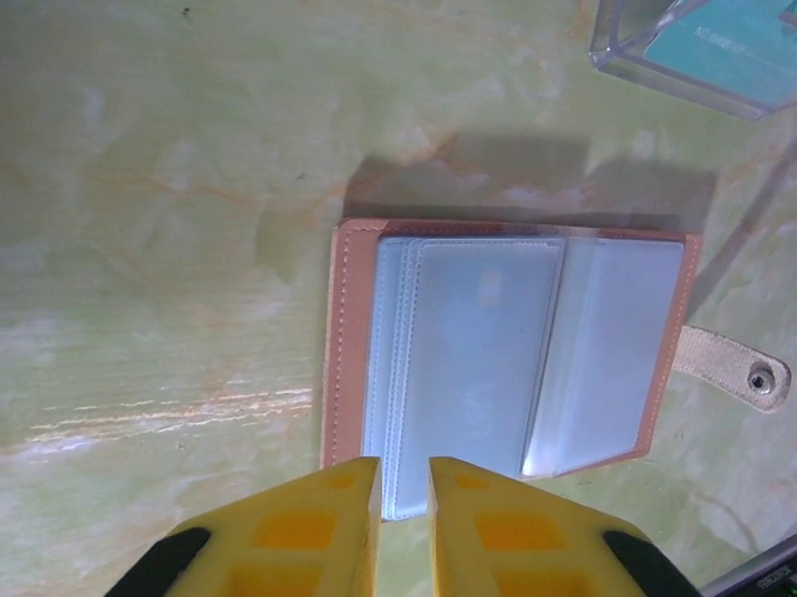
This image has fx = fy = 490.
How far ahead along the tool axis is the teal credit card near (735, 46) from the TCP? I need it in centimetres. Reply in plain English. In the pointing direction, the distance still to close between the jaws and the teal credit card near (735, 46) is 12cm.
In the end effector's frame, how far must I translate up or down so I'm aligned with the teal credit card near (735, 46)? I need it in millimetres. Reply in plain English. In the gripper frame, the vertical correction needed to align with the teal credit card near (735, 46) is 67mm up.
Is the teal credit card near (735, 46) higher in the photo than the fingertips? Yes.
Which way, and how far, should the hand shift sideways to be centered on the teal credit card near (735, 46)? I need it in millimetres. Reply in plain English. The side offset from the fingertips to the teal credit card near (735, 46) works out to 110mm to the right.
